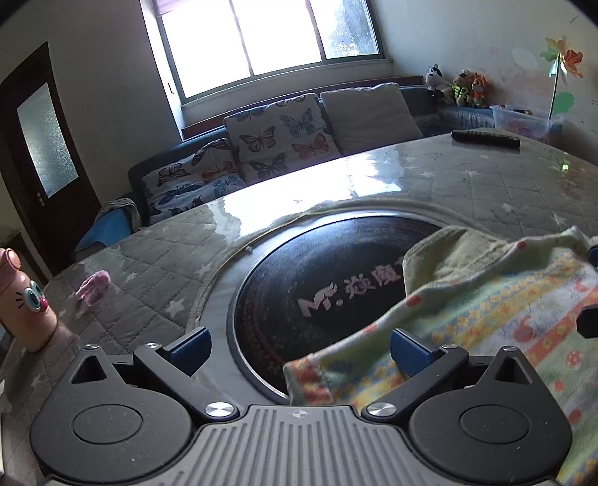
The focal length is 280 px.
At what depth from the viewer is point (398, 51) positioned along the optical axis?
2.004 meters

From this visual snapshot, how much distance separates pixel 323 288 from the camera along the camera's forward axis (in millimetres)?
241

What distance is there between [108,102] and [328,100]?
152.0 cm

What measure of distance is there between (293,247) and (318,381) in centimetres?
17.8

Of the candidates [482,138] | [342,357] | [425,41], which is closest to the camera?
[342,357]

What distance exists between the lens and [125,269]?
1.206 feet

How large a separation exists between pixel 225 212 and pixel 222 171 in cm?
129.0

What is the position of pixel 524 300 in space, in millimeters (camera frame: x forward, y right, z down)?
(138, 147, 25)

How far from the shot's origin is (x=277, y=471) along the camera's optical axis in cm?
4.2

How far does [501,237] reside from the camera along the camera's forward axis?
8.84 inches

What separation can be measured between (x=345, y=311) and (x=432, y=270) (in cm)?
7.8

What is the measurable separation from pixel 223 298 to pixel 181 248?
15.2 centimetres

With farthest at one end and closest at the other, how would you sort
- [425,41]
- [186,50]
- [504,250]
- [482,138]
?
1. [186,50]
2. [425,41]
3. [482,138]
4. [504,250]

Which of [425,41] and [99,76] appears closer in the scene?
[99,76]

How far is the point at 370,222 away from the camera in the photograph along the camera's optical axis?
30.7 centimetres

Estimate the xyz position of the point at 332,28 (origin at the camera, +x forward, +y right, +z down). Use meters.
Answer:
(2.011, 0.306, -2.328)

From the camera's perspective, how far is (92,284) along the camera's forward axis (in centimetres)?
32.4

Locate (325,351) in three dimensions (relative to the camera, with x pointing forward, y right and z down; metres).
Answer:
(0.160, 0.014, 0.053)

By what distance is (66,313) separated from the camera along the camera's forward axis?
31.0 centimetres

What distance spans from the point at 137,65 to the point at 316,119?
1.302 metres

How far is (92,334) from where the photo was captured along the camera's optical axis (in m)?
0.256

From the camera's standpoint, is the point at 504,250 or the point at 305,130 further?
the point at 305,130

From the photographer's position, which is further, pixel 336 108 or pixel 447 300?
pixel 336 108
